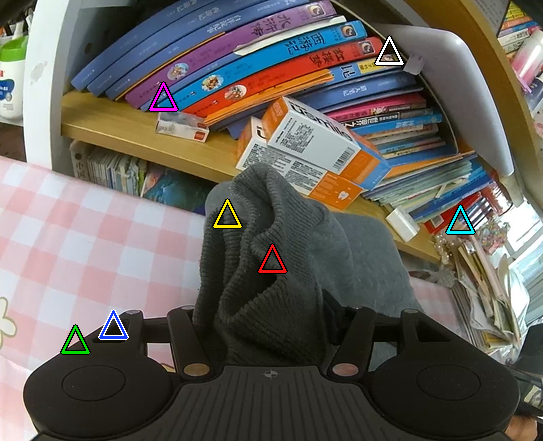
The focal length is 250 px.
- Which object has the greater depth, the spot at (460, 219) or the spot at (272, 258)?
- Looks like the spot at (460, 219).
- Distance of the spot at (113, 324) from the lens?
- 8 centimetres, roughly.
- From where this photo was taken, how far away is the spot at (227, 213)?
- About 11 centimetres.
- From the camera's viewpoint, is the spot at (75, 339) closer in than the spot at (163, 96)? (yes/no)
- Yes
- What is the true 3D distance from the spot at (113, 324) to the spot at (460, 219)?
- 69 centimetres
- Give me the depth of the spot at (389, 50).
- 20 centimetres or so.
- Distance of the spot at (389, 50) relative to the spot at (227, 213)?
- Around 27 centimetres, point to point.
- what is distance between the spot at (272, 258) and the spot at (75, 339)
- It's about 14 centimetres.
